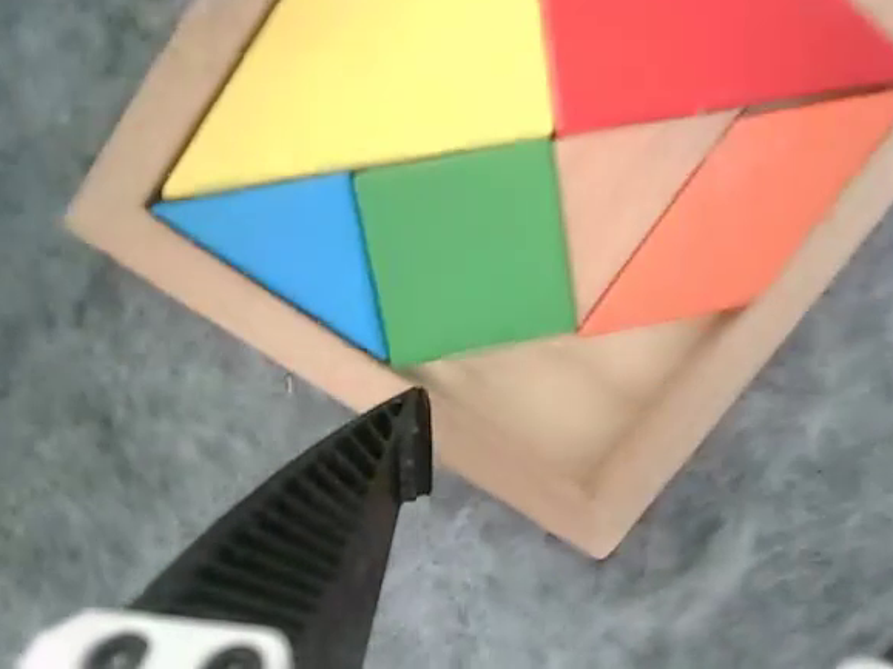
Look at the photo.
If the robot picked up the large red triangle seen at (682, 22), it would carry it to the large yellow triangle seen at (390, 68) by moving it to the left in the frame.
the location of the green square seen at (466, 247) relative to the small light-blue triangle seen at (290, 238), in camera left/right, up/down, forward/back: 0.031 m right, 0.001 m down and 0.003 m forward
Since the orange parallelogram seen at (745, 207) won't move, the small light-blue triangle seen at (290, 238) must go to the right in the image to meet it.
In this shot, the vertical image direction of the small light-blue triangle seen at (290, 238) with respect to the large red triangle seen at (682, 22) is down.
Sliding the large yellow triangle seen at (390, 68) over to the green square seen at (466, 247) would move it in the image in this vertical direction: down.
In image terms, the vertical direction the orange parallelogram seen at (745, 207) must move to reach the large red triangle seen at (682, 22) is up.
